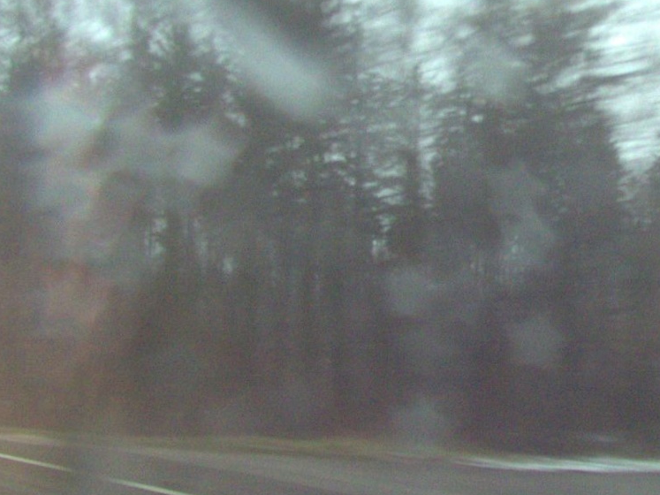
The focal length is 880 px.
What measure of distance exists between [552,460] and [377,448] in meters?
2.82

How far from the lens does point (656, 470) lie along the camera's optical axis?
1324cm

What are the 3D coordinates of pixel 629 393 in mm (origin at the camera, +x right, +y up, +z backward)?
(6619, -3109, -18516)

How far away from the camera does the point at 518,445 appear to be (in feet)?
47.7

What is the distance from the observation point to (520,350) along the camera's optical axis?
14483 millimetres

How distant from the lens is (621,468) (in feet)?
43.3

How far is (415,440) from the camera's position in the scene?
14.8m

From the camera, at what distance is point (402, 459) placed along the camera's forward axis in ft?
43.3

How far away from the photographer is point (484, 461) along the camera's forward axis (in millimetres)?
13164

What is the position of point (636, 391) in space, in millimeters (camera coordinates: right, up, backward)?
(5797, -2618, -15863)

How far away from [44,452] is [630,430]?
9.89 meters

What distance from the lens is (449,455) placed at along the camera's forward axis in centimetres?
1332

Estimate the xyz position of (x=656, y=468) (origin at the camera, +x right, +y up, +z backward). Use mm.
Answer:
(5214, -3420, -13277)

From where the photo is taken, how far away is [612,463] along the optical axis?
13517 mm
